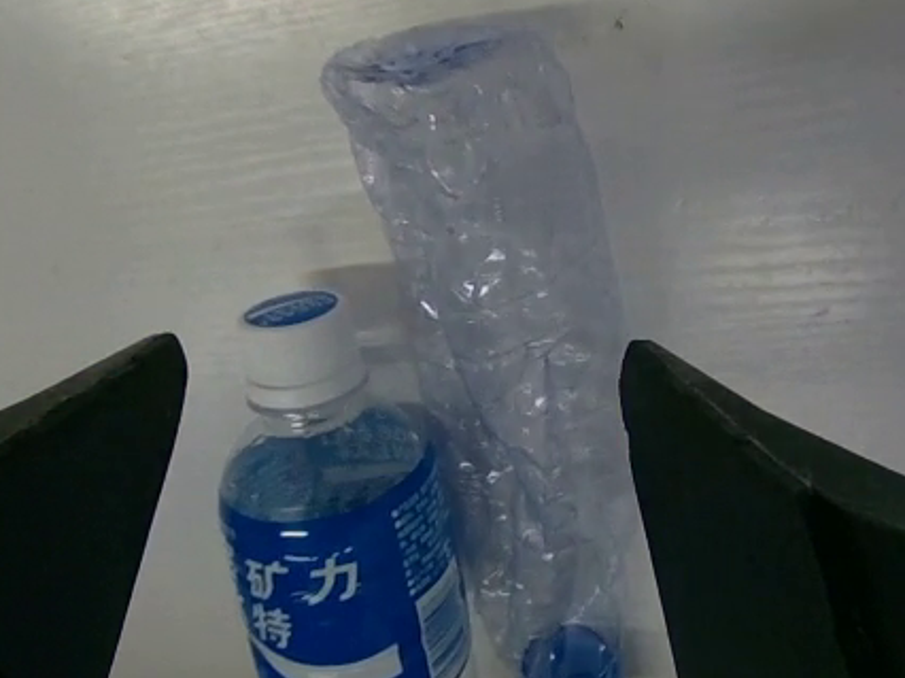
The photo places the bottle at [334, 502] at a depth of 0.204 m.
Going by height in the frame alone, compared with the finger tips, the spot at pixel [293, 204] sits higher.
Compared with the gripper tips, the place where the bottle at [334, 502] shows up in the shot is lower.
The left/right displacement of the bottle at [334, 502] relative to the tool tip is 0.018 m to the left.
